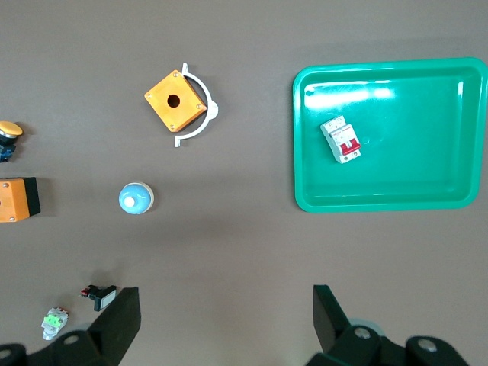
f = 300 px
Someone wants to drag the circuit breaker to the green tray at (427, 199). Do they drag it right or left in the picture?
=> right
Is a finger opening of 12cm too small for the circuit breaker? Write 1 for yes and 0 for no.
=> 0
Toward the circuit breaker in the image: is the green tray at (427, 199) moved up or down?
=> up
